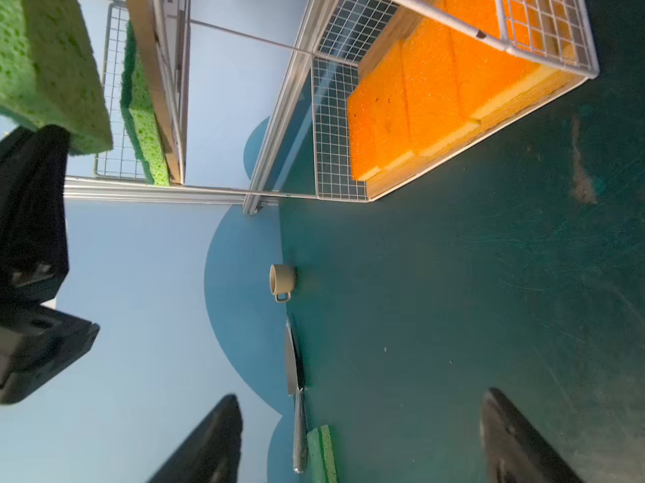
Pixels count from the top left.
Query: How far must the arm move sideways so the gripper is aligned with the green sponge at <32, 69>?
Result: 13.1cm left
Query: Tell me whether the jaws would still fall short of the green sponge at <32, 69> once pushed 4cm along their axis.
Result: yep
